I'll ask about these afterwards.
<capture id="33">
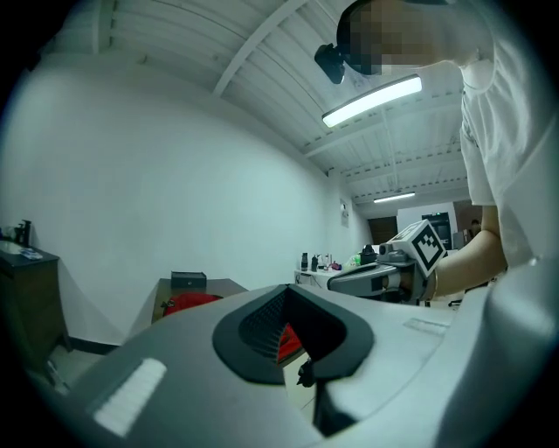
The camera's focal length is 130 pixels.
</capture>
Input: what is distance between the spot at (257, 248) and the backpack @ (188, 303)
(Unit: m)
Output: 1.05 m
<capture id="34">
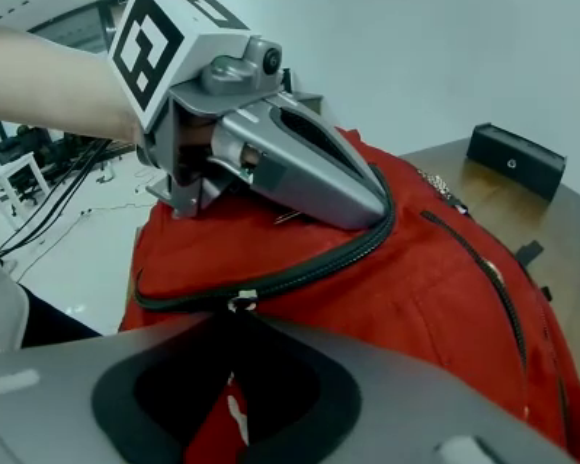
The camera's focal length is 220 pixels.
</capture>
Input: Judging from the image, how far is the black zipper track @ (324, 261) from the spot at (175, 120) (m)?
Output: 0.11 m
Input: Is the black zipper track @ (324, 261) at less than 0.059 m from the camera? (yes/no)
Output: no
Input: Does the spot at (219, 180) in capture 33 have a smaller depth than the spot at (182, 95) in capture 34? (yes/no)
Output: no
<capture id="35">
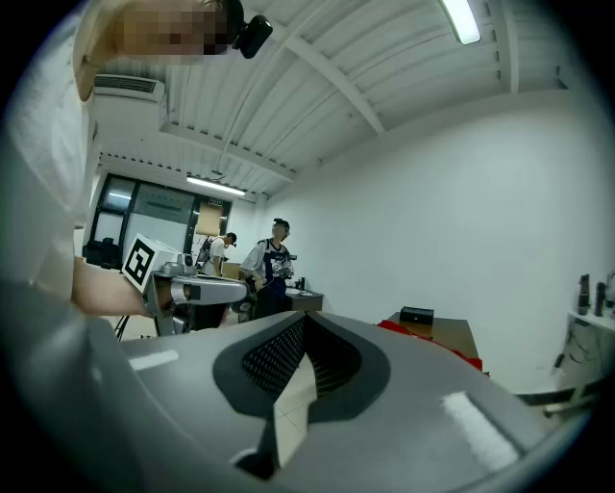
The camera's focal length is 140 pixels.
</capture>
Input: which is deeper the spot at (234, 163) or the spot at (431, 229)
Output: the spot at (234, 163)
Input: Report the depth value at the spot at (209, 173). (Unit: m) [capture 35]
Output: 2.78 m
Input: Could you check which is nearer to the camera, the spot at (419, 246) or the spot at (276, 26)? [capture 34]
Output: the spot at (419, 246)
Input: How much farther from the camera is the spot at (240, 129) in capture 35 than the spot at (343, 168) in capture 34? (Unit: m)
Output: 1.57 m
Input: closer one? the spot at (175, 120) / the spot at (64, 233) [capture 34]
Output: the spot at (175, 120)
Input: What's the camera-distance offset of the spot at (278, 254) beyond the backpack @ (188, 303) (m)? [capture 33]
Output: 1.24 m
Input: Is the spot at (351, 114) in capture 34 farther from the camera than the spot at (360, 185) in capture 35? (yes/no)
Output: no
